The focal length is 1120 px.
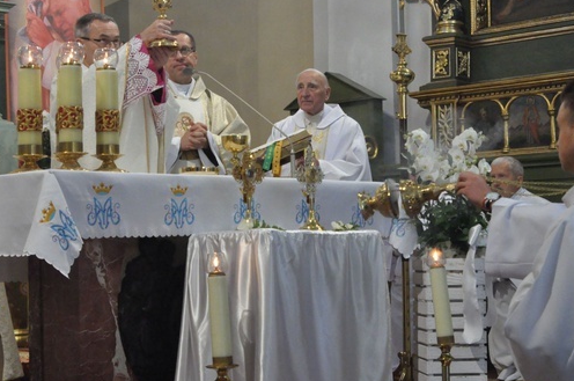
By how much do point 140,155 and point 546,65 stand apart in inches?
206

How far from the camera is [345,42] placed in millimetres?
10861

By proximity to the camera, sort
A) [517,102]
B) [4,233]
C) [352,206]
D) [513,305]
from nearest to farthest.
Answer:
[513,305]
[4,233]
[352,206]
[517,102]

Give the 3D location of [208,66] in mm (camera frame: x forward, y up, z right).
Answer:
(12394, 1378, -869)

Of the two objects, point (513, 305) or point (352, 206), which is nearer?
point (513, 305)

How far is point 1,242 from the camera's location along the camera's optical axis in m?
4.20

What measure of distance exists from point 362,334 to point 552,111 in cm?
535

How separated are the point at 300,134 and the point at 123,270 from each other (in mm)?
975

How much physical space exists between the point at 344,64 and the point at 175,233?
6649 millimetres

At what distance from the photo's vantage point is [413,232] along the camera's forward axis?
18.0 feet

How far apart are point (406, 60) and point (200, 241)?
659 centimetres

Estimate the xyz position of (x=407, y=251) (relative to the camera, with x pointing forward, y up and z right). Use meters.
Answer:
(5.42, -0.30, 0.59)

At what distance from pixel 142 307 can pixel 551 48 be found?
19.5ft

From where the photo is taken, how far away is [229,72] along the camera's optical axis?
1219cm

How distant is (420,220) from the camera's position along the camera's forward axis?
5.74 metres

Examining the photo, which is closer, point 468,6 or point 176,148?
point 176,148

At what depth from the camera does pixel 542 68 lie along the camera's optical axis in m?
9.53

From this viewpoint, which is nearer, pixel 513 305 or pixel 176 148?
pixel 513 305

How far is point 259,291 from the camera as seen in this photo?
13.3 ft

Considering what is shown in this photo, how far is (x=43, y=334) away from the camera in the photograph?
14.1ft

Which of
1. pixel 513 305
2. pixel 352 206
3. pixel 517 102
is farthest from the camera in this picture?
pixel 517 102

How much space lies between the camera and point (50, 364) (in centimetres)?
428

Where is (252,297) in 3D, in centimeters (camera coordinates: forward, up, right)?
(411, -39, -13)
